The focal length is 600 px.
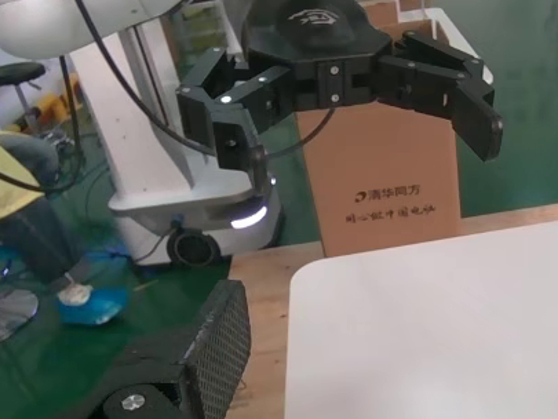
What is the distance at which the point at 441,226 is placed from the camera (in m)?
1.128

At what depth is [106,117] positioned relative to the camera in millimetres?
1340

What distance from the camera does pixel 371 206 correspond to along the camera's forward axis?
112.0cm

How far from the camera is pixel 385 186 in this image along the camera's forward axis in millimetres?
1094

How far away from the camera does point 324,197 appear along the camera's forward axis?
112.0 cm
